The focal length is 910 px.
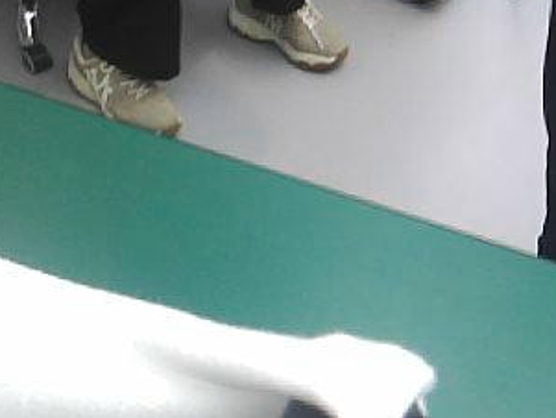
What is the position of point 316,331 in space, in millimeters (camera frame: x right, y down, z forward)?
(25, 78, 575)

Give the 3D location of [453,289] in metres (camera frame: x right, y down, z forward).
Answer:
(0.116, 0.053, 0.596)

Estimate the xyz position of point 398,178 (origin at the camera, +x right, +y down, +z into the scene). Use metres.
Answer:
(0.218, -0.056, 1.646)

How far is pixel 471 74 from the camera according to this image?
183.1 centimetres

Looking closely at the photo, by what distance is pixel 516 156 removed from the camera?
66.49 inches

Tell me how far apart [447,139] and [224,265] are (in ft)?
3.844

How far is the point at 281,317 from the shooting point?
582 millimetres

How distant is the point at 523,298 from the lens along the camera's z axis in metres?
0.591

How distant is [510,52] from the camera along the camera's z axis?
187.7 centimetres

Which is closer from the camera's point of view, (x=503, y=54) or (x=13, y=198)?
(x=13, y=198)

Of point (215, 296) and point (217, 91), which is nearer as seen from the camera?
point (215, 296)

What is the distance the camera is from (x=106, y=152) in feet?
2.215

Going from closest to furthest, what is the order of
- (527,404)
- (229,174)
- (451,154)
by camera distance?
(527,404) < (229,174) < (451,154)

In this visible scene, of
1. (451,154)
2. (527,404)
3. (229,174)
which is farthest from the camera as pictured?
(451,154)

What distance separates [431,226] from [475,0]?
4.822ft

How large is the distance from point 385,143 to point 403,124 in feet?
0.210

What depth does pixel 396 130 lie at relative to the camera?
1.724m

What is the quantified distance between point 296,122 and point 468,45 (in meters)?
0.434

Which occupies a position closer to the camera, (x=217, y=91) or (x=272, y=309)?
(x=272, y=309)

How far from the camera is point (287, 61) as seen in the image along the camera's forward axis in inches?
72.64

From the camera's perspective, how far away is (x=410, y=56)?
1.859m

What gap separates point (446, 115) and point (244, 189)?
116.4cm

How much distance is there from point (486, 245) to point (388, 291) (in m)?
0.081
